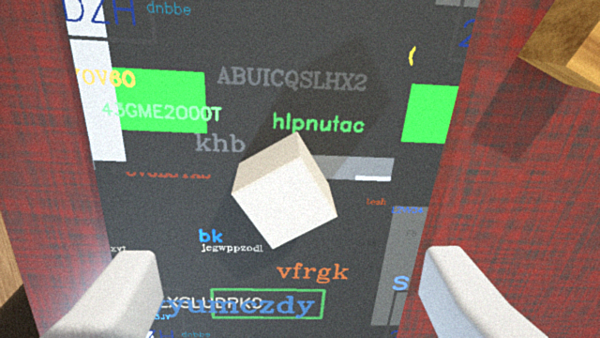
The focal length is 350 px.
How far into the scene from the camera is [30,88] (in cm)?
17.8

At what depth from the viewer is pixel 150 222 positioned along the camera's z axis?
0.604 ft

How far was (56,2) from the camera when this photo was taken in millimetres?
163

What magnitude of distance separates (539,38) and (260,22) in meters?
0.14

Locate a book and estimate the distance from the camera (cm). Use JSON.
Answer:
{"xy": [240, 100], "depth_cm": 16.0}

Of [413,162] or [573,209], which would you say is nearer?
[413,162]

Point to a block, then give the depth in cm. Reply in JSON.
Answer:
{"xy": [283, 191], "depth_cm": 14.4}

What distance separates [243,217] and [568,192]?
202mm

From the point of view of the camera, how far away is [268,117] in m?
0.16

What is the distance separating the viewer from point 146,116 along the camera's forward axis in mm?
161

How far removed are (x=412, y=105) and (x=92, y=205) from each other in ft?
0.62

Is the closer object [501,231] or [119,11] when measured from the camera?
[119,11]

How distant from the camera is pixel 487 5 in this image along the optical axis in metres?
0.17

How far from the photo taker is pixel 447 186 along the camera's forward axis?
215mm

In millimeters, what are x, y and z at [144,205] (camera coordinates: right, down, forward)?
(-79, 18, 180)

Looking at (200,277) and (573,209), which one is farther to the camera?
(573,209)

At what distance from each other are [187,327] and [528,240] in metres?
0.23

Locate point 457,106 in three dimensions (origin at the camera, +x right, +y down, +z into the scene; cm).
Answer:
(8.7, -3.4, 19.4)

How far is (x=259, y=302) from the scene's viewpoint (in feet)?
0.69
